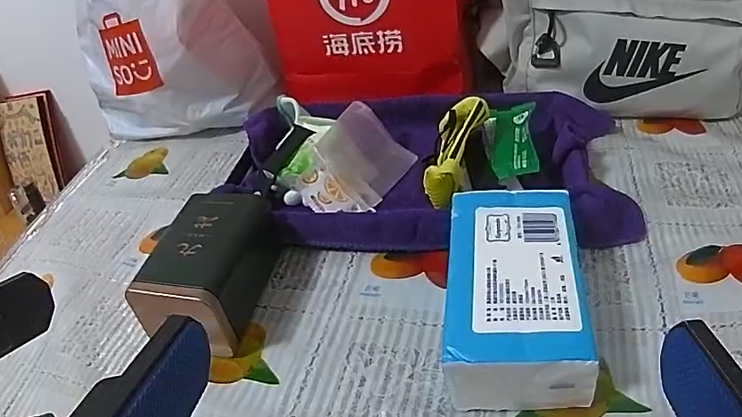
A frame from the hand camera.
If you swept your gaze across the photo from one side edge to the other, which edge, right or left, should you start from to reach the blue tissue pack as late as possible? Answer: Left.
Once the photo is flipped top to bottom, which side of the frame holds the green snack packet @ (511, 149), left or right? Answer: Right.
If this photo were printed on thin paper and viewed from the front, which side would the blue tissue pack be on, right or left? Answer: Right.
